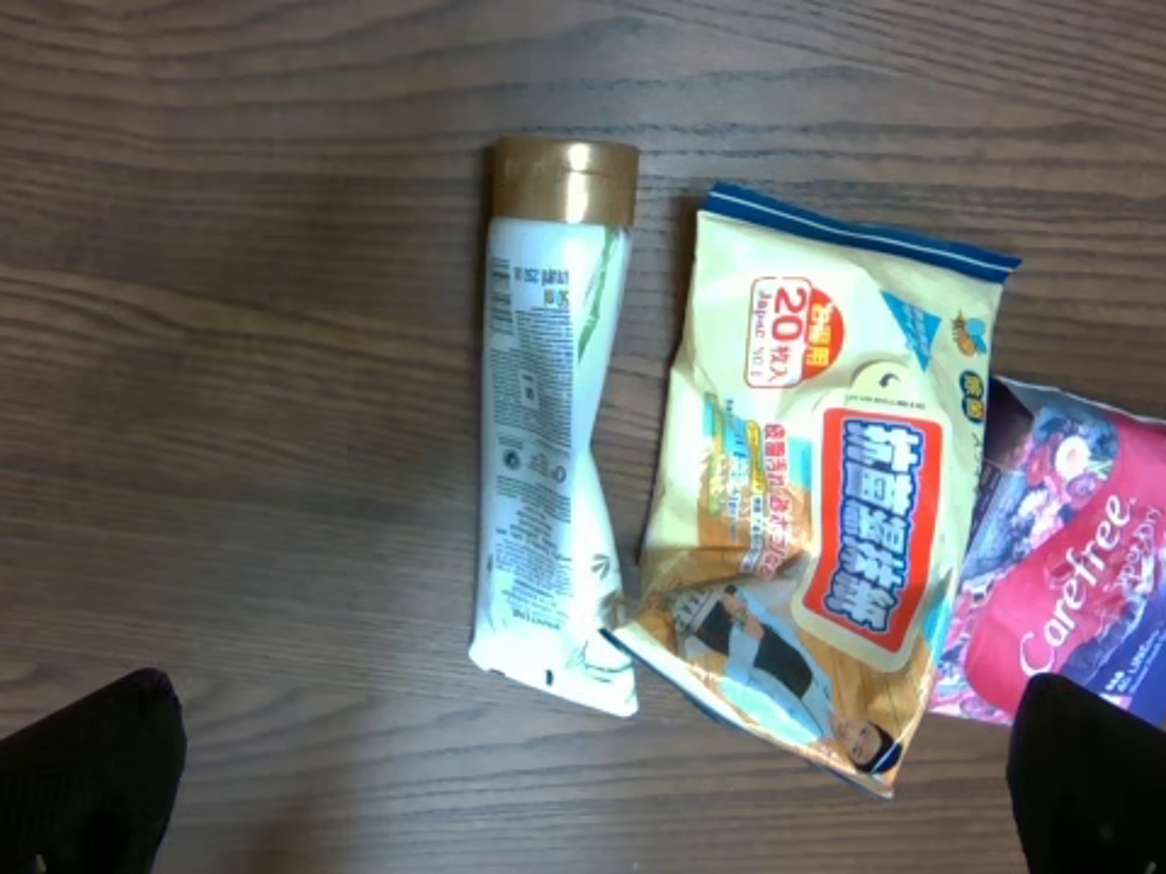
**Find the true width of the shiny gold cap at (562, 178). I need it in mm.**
Around 24 mm across.

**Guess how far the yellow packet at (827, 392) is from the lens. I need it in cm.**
The camera is 27.7 cm from the yellow packet at (827, 392).

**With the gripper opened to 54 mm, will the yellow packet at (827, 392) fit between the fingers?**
No

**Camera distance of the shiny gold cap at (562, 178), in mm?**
244 mm or so.

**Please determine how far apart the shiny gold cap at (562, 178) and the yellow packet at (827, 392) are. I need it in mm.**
Roughly 117 mm in a straight line.

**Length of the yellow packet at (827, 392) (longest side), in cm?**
Somewhere around 18.7 cm.

